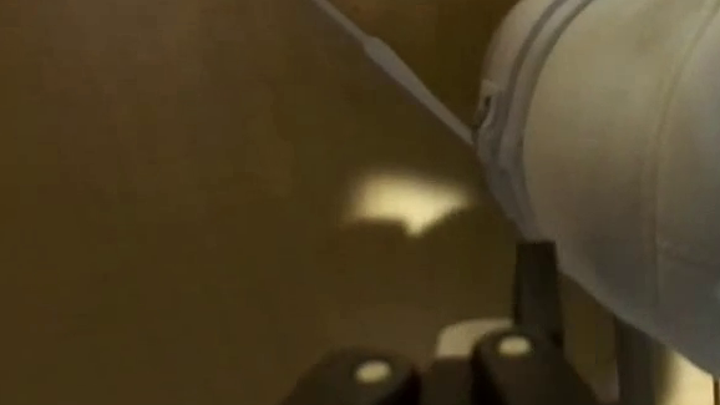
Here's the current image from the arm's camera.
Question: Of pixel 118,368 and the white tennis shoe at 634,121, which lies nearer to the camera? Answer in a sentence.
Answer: The white tennis shoe at 634,121 is nearer the lens.

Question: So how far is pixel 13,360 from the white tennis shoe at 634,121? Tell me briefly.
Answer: Best guess: 6.4in.

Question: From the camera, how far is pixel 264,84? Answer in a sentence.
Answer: It's roughly 9.0in from the lens.

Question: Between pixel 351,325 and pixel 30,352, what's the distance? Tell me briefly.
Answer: Somewhere around 3.1in.

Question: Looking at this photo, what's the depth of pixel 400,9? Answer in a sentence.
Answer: It's about 9.1in away.

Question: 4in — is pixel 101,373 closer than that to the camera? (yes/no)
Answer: No

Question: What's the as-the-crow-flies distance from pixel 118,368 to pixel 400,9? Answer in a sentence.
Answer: I'd say 4.5in.

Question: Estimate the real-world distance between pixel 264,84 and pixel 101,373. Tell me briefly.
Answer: Around 3.3in.

